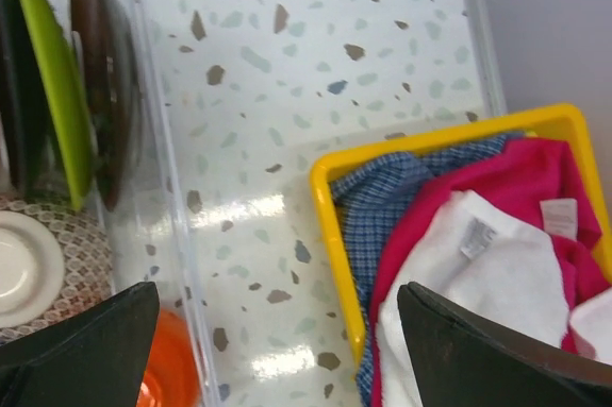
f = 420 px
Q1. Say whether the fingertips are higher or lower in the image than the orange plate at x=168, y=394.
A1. Higher.

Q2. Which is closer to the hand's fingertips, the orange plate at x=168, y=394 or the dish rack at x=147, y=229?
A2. The orange plate.

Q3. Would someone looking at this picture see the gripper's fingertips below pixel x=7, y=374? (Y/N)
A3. N.

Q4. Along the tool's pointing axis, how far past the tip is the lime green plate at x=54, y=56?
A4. Roughly 4.9 in.

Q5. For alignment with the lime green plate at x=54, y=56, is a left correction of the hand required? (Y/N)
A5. Y.

